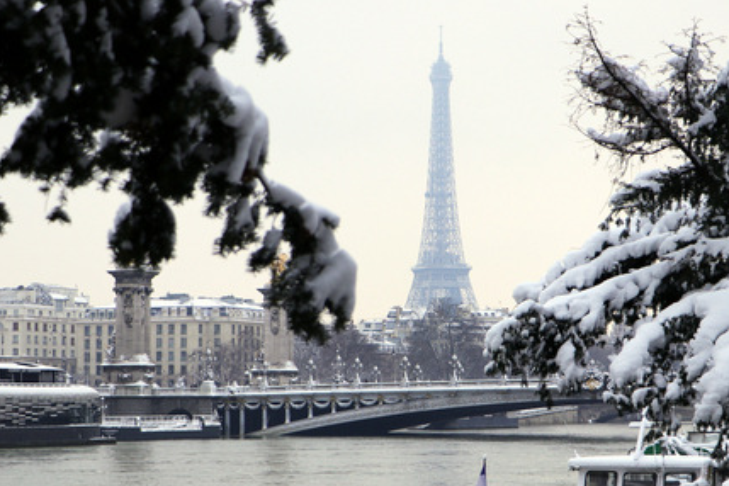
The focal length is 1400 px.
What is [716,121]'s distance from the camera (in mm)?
11166

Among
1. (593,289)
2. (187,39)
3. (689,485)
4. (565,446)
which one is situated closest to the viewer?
(187,39)

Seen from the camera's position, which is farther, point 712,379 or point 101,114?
point 712,379

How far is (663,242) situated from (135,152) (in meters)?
6.23

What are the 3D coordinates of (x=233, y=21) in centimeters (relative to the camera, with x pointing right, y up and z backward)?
(-60, 101, -646)

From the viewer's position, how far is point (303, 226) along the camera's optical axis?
22.1ft

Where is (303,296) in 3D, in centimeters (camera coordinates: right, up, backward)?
(-29, -25, -660)

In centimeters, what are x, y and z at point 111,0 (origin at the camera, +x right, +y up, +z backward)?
(-110, 105, -617)

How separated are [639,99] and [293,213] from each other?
16.7 feet

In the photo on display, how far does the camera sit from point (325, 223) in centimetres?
677

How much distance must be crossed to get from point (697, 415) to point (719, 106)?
8.61 feet

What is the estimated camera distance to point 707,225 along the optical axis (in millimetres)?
11413

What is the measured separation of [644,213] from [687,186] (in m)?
0.54

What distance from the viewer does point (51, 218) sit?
685 cm

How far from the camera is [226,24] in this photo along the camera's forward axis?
6.42 metres

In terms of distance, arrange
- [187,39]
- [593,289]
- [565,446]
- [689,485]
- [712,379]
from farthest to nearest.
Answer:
[565,446]
[689,485]
[593,289]
[712,379]
[187,39]

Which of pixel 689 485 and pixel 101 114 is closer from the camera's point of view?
pixel 101 114

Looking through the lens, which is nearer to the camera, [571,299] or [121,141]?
[121,141]

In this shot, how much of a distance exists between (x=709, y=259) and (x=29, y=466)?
57.4m

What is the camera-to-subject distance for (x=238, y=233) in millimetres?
6790

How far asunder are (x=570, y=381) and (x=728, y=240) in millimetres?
1795

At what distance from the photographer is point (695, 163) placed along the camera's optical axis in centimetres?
1111

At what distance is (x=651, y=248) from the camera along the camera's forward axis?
1197 cm
